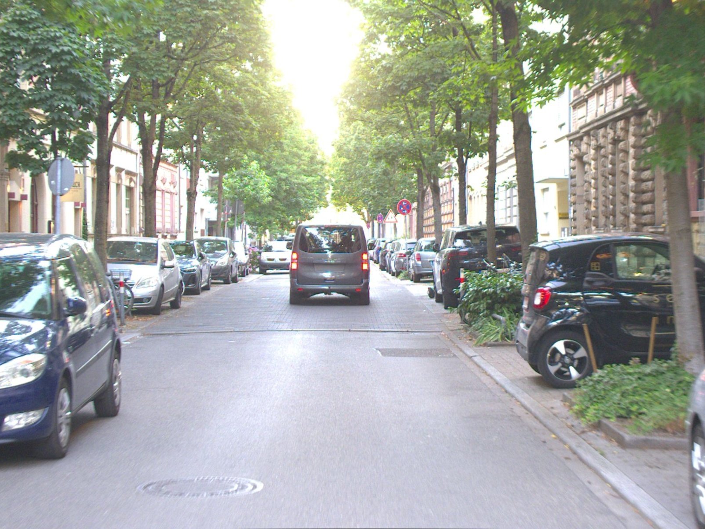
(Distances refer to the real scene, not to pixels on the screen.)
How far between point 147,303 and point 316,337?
647 cm

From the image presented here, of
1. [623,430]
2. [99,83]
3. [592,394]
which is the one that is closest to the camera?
[623,430]

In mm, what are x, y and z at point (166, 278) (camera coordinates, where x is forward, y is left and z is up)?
(31390, 3857, -283)

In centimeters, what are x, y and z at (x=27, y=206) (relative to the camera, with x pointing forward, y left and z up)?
(3964, 854, 150)

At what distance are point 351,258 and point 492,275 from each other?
28.1 ft

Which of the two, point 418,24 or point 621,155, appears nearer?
point 418,24

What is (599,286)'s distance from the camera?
1537 centimetres

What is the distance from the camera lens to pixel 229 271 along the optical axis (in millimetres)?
49604

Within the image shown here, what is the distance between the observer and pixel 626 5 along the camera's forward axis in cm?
1093

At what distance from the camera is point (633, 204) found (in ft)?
116

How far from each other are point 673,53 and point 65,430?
524 cm

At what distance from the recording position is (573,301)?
15.2 metres

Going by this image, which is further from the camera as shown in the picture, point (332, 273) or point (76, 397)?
point (332, 273)

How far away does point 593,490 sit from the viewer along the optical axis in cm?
963

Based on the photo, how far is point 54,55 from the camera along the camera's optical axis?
23654 mm

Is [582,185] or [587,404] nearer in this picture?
[587,404]

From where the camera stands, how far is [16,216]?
37.0 metres

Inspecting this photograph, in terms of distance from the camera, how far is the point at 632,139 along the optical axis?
35.2m

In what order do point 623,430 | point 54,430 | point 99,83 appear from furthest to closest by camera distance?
point 99,83
point 623,430
point 54,430

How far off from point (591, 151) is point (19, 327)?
31730 mm

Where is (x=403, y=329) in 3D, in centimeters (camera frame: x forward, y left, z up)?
(2626, -88, -113)

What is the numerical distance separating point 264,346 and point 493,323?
398 cm

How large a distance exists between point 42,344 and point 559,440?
4.17 meters
